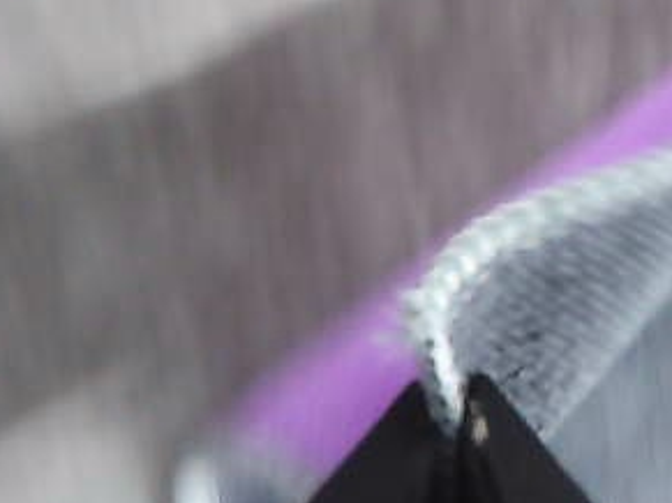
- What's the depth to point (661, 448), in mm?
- 220 millimetres
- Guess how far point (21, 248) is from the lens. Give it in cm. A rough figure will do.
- 14 centimetres
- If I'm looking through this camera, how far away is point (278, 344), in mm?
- 160 millimetres
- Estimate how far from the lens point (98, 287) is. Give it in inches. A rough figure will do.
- 6 inches
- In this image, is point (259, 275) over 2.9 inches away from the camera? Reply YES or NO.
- YES
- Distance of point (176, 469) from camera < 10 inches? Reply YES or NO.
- YES
